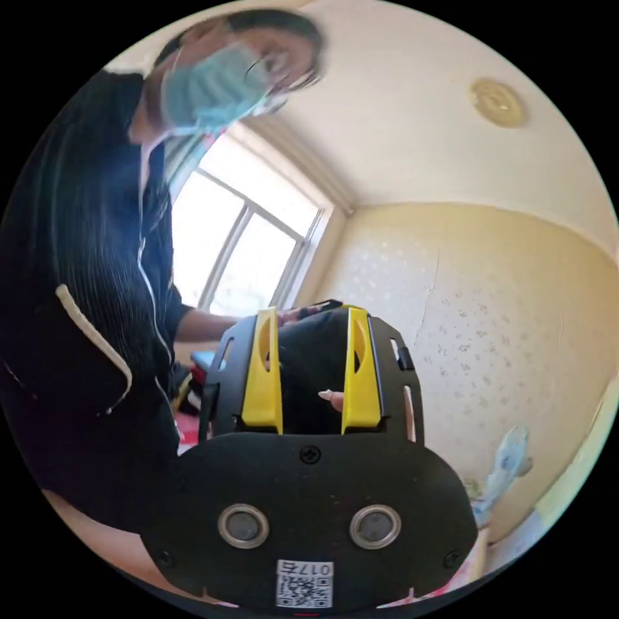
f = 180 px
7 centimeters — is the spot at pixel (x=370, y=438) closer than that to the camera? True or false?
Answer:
true
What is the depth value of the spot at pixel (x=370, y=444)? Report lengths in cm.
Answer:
5 centimeters from the camera.
